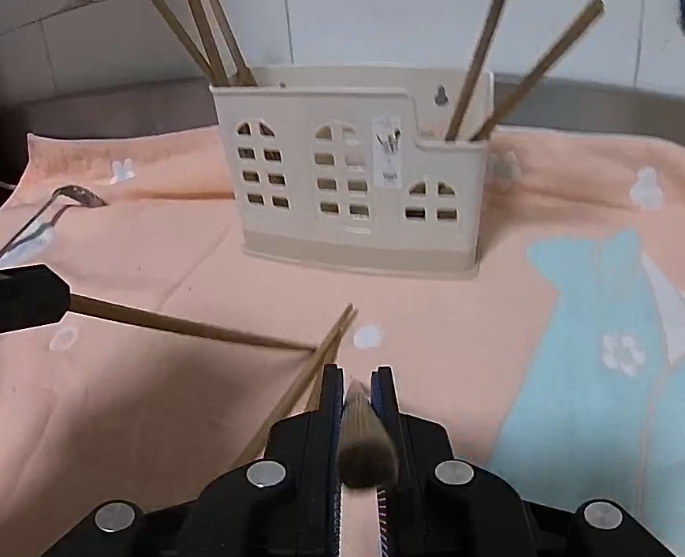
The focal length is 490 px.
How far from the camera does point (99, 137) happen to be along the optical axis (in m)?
0.509

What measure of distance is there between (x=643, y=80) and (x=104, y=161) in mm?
588

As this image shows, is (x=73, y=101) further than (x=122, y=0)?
Yes

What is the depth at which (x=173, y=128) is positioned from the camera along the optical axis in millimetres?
481

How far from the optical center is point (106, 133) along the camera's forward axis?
1.652ft

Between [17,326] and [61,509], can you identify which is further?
[61,509]

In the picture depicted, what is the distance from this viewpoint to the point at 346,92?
11.21 inches

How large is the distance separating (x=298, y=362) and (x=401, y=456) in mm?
227

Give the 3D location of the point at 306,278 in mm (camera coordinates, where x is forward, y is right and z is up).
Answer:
(370, -28, 0)

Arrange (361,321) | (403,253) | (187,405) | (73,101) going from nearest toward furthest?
(187,405) < (361,321) < (403,253) < (73,101)

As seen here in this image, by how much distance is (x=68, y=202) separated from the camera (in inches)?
18.34

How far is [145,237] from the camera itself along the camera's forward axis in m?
0.431

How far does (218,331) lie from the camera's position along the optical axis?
1.044ft

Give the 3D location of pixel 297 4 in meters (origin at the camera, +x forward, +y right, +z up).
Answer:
(0.401, -0.043, 0.255)

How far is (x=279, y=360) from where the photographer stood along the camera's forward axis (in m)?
0.304

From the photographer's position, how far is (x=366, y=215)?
343mm

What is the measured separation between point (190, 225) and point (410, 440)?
1.298 feet

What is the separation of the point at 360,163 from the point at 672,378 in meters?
0.254

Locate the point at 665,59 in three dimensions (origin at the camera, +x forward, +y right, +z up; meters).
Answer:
(0.342, 0.299, 0.199)

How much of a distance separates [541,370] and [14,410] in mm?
353

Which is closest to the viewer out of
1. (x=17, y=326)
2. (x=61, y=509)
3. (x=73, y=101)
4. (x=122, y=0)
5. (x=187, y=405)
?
(x=17, y=326)

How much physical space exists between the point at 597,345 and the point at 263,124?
0.272 m

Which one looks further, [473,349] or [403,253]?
[403,253]
